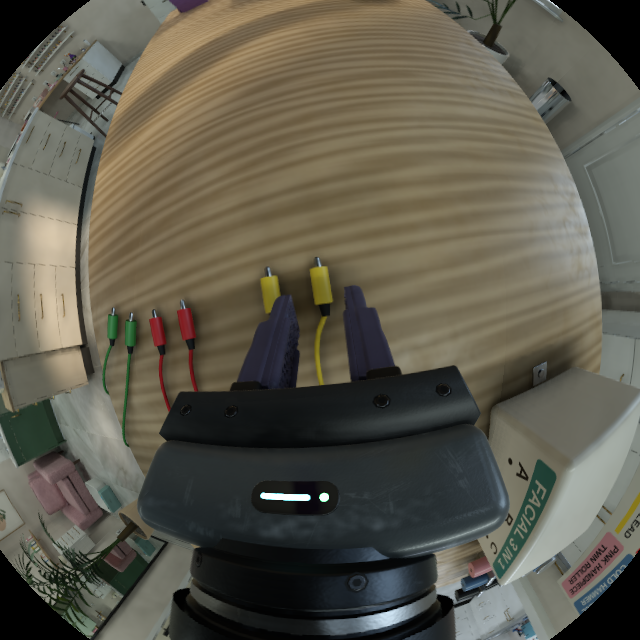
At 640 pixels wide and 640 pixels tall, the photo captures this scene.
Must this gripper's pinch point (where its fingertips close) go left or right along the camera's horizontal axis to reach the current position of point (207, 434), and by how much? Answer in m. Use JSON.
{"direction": "left", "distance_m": 0.032}

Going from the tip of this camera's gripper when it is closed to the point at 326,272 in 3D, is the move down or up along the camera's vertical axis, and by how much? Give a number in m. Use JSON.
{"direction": "up", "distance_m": 0.029}

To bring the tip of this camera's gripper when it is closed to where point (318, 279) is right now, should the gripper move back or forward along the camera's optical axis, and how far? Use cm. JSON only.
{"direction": "forward", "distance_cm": 2.3}

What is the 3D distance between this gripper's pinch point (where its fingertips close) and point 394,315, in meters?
0.069

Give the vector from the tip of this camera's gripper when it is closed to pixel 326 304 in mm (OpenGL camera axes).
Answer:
(5, 5, -27)

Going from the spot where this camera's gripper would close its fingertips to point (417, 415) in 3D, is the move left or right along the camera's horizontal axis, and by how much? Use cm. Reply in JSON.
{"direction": "right", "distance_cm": 2.4}

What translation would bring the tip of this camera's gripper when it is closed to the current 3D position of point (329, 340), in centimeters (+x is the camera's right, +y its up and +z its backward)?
(0.7, -2.4, -4.0)

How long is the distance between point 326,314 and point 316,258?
0.044 m

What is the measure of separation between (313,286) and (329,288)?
1.2 cm

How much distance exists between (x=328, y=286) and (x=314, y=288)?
0.011m

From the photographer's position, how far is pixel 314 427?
0.183 ft

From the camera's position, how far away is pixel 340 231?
186 mm

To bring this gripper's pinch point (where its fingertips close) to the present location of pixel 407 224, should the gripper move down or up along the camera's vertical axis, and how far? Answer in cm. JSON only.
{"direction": "up", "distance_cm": 7.4}

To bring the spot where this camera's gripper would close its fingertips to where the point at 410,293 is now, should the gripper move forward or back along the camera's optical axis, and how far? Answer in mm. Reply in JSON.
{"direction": "forward", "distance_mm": 31}

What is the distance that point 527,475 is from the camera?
0.108 meters

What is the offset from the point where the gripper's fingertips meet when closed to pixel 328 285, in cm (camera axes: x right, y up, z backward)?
(0.6, 1.9, -2.6)

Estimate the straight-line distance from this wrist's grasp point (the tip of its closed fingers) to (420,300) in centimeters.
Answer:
8.9

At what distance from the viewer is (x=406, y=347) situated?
18.8 centimetres

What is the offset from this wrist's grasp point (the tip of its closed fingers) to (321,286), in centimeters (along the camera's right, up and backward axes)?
(0.1, 1.8, -2.4)

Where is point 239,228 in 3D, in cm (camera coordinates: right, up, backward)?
(-7.2, 8.2, -19.4)
